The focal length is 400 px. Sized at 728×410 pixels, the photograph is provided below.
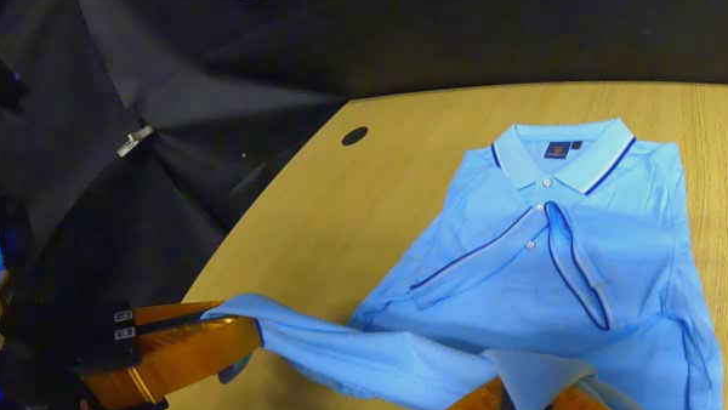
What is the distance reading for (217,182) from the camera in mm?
1022

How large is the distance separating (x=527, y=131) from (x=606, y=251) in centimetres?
23.5

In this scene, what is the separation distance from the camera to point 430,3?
0.493 meters

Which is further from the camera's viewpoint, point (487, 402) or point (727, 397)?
point (727, 397)

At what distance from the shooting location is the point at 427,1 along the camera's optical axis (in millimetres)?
494

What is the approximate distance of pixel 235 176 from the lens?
101.0cm

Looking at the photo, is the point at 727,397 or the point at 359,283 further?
the point at 359,283

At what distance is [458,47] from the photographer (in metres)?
0.553

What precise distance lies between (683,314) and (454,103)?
1.711 ft

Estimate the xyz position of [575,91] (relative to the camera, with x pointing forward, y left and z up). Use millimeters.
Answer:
(497, -304, 200)

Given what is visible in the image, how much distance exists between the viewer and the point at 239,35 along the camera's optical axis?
0.650 meters

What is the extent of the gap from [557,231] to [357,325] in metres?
0.227

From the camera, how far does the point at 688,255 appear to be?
0.797 feet

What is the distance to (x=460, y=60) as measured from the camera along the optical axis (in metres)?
0.574

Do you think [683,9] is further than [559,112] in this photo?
No

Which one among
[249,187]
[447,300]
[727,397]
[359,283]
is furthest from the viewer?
[249,187]

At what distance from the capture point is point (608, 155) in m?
0.368

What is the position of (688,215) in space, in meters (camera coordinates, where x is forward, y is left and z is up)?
(0.272, -0.301, -0.011)

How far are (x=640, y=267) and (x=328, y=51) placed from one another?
620 mm

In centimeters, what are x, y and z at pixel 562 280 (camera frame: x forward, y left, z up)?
(30.3, -17.1, -7.8)

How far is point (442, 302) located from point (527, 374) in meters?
0.230

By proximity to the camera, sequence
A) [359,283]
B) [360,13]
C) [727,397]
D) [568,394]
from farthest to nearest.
[360,13]
[359,283]
[727,397]
[568,394]

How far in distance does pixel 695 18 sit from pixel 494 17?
0.274 metres
